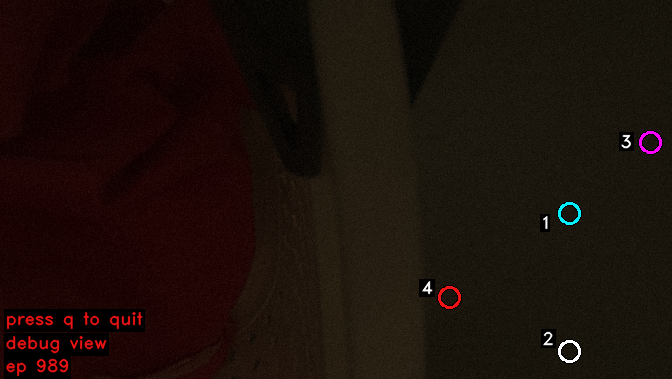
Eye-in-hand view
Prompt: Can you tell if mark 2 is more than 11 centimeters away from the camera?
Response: yes

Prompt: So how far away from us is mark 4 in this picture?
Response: about 25.9 centimeters

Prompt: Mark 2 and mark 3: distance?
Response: about 9.8 centimeters

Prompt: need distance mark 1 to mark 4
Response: about 6.4 centimeters

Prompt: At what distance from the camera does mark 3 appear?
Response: about 25.1 centimeters

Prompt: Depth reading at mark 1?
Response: about 25.8 centimeters

